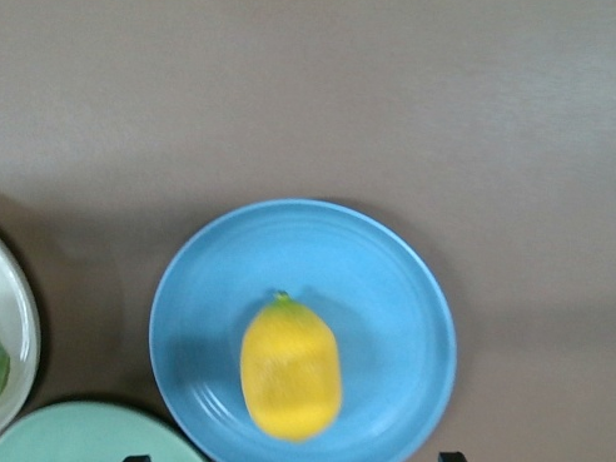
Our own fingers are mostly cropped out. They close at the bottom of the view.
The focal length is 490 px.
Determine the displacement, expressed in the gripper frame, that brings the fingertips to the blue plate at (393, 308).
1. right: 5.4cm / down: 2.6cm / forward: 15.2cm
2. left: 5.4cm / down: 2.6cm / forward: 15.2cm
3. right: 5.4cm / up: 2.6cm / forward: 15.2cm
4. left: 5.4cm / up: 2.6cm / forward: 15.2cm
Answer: 3.
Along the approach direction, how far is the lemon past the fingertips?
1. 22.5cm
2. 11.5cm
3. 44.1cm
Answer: 2.
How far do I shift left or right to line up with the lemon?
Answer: Left: 1.0cm.
